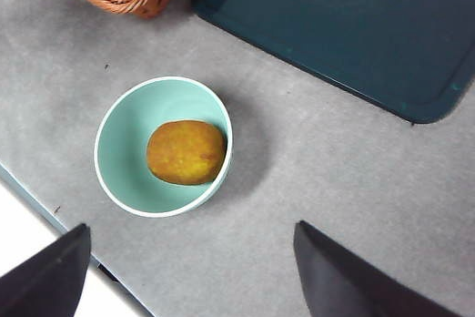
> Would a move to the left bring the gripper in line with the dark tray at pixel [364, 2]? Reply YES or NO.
NO
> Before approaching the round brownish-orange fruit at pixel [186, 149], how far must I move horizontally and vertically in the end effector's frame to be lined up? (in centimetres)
0.4 left, 5.8 down
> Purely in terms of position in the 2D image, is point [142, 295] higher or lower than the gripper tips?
lower
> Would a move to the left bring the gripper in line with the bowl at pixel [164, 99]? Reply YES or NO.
YES
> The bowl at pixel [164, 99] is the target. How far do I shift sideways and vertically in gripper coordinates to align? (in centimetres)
2.5 left, 3.2 down
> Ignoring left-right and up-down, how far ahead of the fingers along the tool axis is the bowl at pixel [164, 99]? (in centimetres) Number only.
25.9
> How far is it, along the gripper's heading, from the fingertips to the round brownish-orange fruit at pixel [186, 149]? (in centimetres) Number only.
20.4
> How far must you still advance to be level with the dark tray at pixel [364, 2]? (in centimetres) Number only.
29.0
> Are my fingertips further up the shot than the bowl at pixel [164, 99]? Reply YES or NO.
NO
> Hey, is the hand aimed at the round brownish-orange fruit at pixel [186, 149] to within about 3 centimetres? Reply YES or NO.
NO
